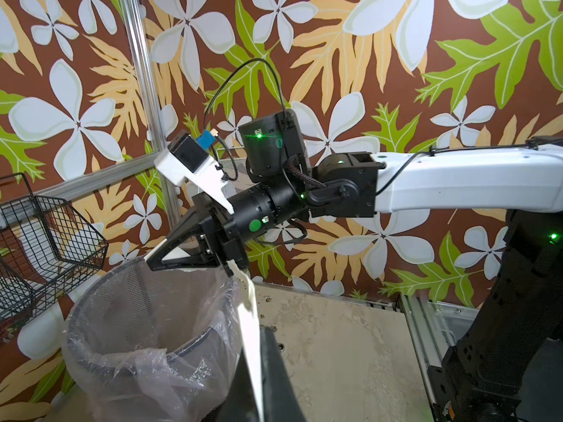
Q: Give the depth of point (71, 142) relative to the camera. Give it in centimeters.
A: About 45.6 cm.
Q: Identify whichever of point (5, 57) and point (106, 196) lies farther from the camera.
A: Point (106, 196).
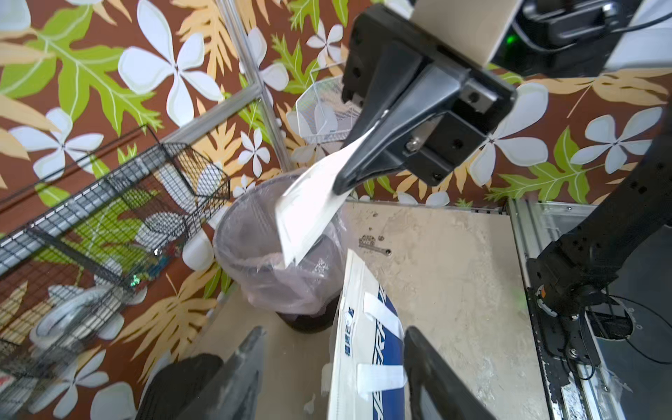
Q: Give the depth of point (128, 213) relative to the camera. Give it in centimeters.
A: About 46.4 cm.
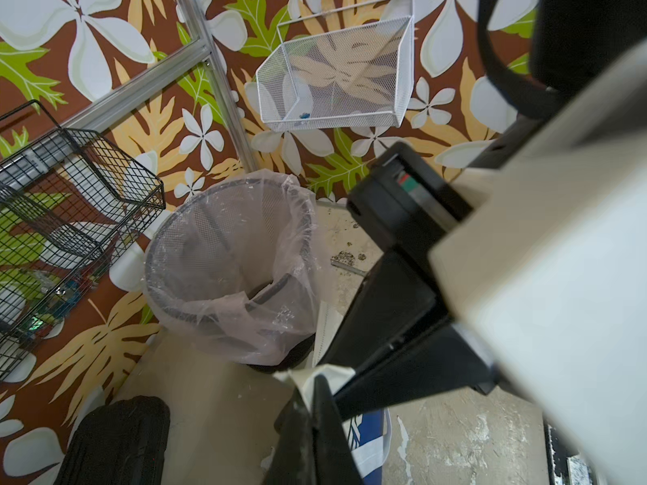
Q: Give the depth of point (217, 332) relative to the camera. Give it in centimeters.
A: About 30.5 cm.
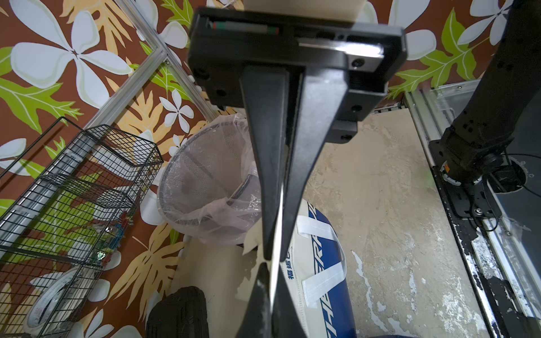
Q: Give the depth of point (390, 153) relative to the camera. Give it in centimeters.
A: About 54.1 cm.
